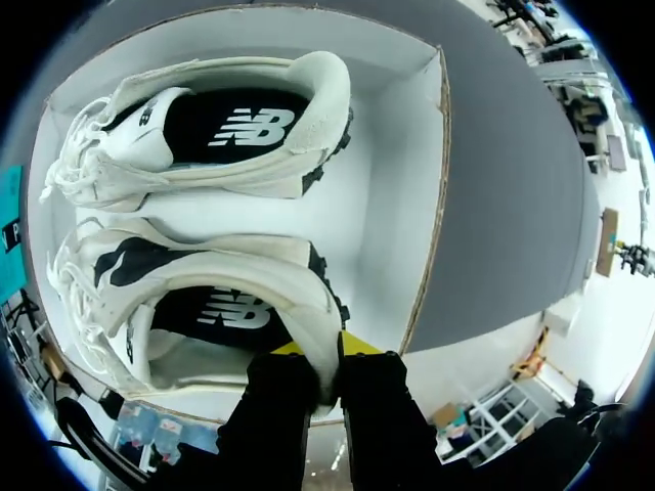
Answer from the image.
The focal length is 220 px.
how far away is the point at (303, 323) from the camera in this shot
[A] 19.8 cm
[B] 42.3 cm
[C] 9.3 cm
[C]
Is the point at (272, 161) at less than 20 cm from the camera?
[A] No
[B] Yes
[B]
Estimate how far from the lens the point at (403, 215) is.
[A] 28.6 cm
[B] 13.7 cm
[B]
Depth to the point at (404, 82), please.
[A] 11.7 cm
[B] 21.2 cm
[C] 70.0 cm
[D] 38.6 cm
[A]
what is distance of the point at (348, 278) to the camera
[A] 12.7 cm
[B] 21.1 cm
[B]
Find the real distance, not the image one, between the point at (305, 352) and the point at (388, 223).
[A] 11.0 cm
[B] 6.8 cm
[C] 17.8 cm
[A]
